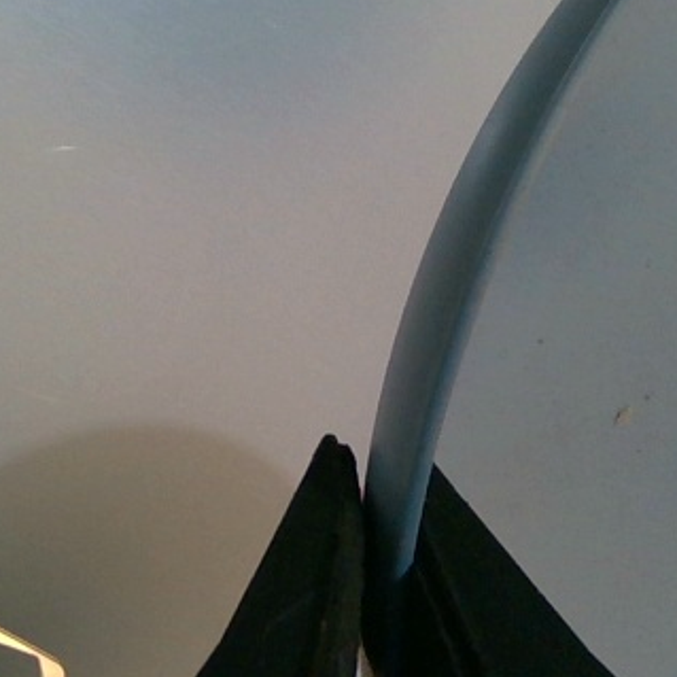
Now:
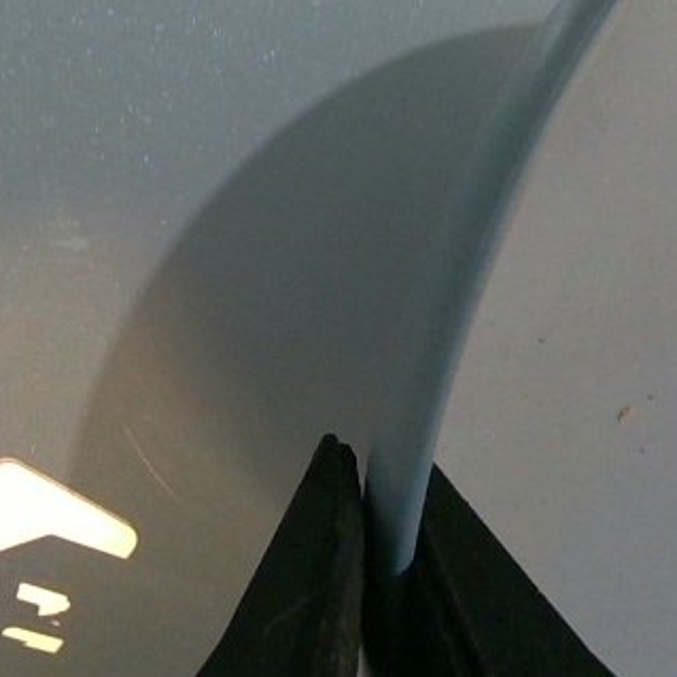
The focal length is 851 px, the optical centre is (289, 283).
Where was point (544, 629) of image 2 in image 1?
on the gripper
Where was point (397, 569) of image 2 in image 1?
on the gripper
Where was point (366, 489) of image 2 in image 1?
on the gripper
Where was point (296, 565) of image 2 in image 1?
on the gripper
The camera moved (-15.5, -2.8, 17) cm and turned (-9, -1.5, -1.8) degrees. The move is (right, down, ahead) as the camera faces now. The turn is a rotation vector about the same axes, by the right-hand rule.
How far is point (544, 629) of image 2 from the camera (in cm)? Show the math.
Match in image 1: it moves with the camera, so can't triangulate
Estimated depth ≈ 7.1 cm
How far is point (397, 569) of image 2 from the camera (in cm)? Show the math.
Match in image 1: it moves with the camera, so can't triangulate
Estimated depth ≈ 8.6 cm
